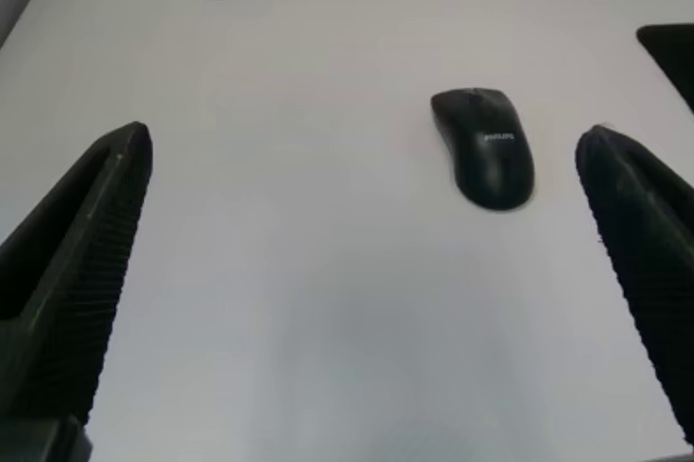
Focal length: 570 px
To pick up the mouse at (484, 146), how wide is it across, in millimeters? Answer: 51 mm
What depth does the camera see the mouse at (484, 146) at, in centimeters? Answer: 38.8 cm
